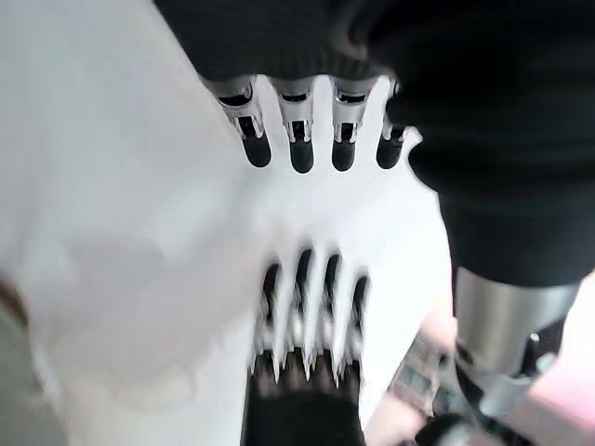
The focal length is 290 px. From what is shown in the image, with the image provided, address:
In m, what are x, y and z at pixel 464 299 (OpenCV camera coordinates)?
(0.041, 0.015, 0.074)

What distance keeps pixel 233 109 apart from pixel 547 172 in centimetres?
11.1

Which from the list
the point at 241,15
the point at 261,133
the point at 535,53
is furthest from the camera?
the point at 261,133

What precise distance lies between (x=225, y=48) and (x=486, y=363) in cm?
10.6

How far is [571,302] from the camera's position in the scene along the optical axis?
0.063 m

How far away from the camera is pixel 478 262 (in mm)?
65

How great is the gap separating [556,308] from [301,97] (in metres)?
0.119

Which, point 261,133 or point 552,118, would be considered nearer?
point 552,118

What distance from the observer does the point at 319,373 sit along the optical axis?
0.210 metres

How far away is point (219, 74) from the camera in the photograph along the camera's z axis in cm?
8.4

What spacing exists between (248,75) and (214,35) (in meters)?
0.026

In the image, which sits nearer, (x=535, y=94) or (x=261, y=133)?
(x=535, y=94)

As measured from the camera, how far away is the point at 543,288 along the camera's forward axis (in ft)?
0.197

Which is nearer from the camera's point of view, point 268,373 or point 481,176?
point 481,176

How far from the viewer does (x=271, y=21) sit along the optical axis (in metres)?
0.062

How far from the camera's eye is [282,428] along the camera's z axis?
183 millimetres

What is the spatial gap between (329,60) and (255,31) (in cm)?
1.9

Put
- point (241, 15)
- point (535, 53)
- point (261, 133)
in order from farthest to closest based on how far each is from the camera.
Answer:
point (261, 133) → point (241, 15) → point (535, 53)

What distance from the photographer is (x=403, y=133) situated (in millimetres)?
147

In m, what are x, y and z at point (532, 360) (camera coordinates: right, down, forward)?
(0.057, 0.030, 0.073)

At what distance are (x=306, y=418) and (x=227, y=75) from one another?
0.635ft

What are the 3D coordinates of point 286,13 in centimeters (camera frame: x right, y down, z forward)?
(-0.3, -4.6, 5.9)

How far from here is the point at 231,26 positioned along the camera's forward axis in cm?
6.5
